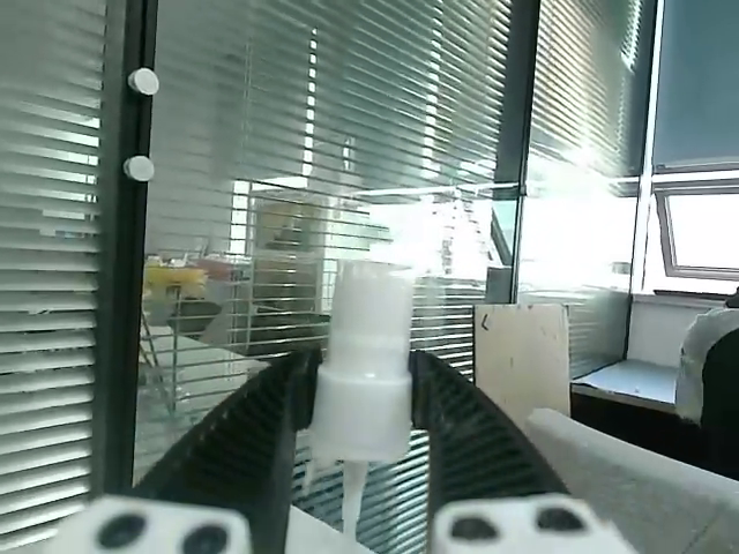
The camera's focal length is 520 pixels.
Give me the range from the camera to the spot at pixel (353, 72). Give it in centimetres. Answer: 96.6 cm
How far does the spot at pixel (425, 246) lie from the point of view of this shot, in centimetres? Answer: 113.7 cm
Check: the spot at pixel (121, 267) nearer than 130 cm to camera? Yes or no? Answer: yes
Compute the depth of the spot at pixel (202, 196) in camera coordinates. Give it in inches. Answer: 30.1 in
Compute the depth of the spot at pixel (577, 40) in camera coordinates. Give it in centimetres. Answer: 155.9 cm
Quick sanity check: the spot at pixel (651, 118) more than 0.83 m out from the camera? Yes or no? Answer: yes
